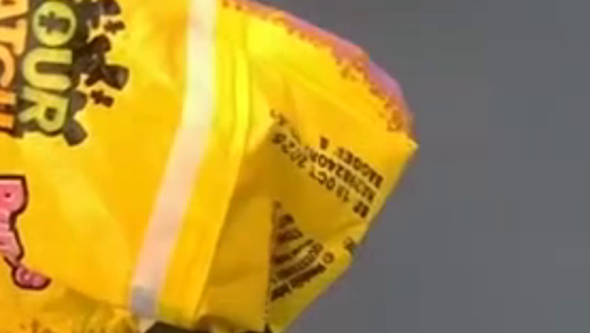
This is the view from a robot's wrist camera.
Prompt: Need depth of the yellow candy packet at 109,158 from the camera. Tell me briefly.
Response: Approximately 9.2 centimeters.

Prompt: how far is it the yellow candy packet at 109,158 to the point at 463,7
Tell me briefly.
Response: Estimated: 12.2 centimeters.

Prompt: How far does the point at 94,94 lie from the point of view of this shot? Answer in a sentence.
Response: Its depth is about 9.1 centimeters.

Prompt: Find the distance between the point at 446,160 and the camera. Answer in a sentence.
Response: It's 17.9 centimeters away.

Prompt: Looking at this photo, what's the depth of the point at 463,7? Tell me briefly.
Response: Close to 18.7 centimeters.

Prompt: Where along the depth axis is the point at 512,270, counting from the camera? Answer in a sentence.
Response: I'd estimate 17.1 centimeters.

